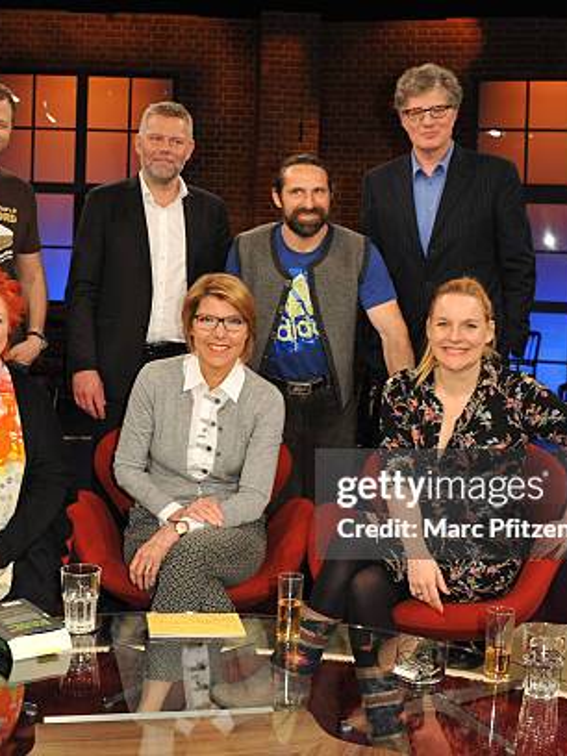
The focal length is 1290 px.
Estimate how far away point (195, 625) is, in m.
3.002
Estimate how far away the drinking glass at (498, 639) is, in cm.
272.3
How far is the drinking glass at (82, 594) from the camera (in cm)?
294.9
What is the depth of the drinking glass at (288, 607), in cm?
295.1
